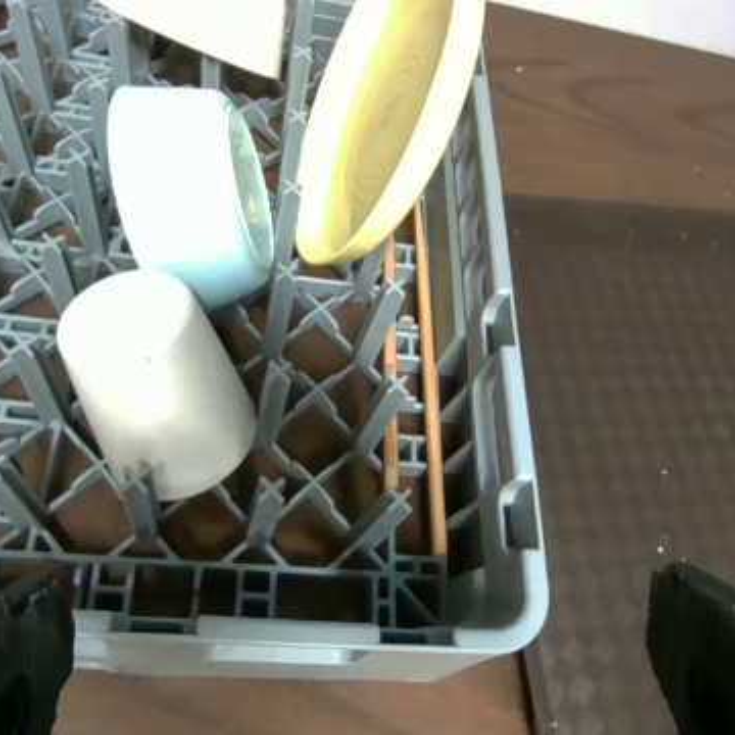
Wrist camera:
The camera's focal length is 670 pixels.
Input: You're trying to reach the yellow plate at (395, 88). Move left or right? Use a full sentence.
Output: The lateral correction needed for the yellow plate at (395, 88) is to the right.
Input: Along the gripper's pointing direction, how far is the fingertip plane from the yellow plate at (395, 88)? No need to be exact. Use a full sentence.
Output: For the fingertips to be even with the yellow plate at (395, 88), the arm must advance 0.32 m.
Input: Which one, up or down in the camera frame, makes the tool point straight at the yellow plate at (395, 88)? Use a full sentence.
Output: In the camera picture, the vertical way to aim at the yellow plate at (395, 88) is up.
